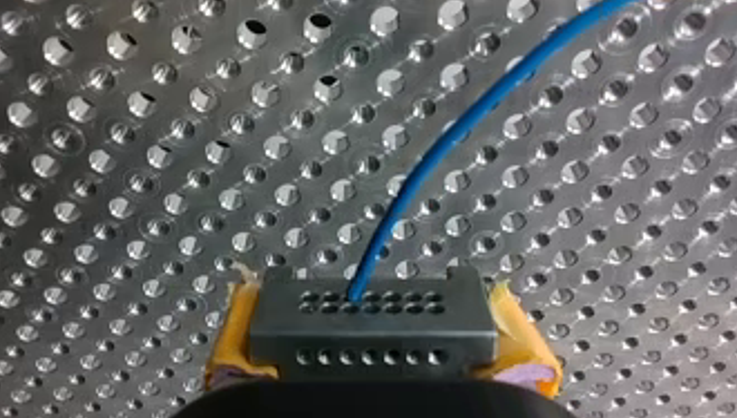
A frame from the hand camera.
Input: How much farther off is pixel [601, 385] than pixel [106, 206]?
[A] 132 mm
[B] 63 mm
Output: [B] 63 mm
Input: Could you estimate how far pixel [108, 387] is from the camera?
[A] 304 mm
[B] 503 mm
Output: [A] 304 mm
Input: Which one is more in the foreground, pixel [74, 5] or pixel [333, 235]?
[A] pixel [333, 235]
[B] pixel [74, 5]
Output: [B] pixel [74, 5]
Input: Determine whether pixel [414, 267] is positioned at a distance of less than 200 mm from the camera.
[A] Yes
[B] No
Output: [B] No
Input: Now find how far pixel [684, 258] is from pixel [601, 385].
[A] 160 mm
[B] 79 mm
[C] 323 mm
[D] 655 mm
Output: [B] 79 mm
